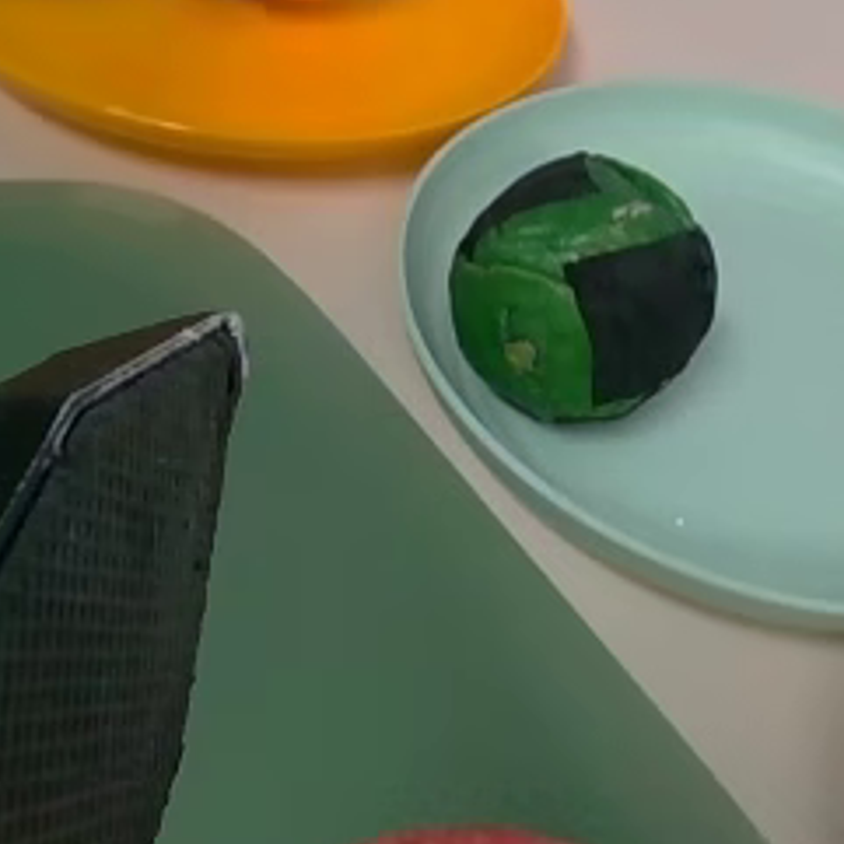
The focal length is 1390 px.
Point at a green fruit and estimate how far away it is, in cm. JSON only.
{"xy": [583, 285], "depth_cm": 29.9}
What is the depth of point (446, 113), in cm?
40.5
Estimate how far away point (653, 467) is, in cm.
32.0
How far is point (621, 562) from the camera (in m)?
0.29
